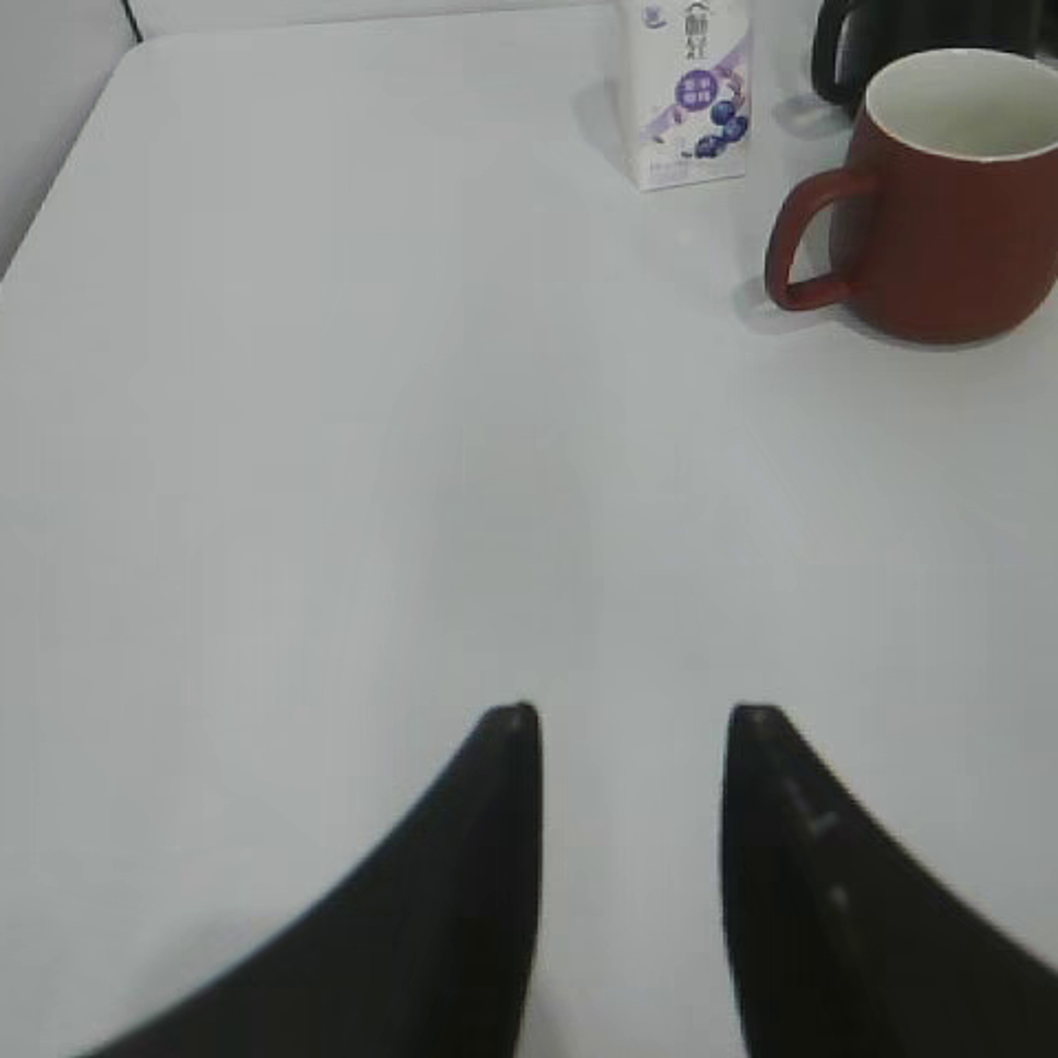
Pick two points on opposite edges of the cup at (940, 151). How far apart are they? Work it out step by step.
Real span ~ 11.2 cm
Endpoints: (896, 333), (966, 48)
Span in pixels = sqrt((966 - 896)**2 + (333 - 48)**2) = 293 px
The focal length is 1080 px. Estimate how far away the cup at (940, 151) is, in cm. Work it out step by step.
Depth = focal length * real span / span in pixels = 1080 * 11.2 / 293 = 41.3 cm
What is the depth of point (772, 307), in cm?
44.6
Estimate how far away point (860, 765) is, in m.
0.308
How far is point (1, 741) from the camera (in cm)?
32.9
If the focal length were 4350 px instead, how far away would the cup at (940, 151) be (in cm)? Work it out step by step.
Depth = focal length * real span / span in pixels = 4350 * 11.2 / 293 = 166.3 cm
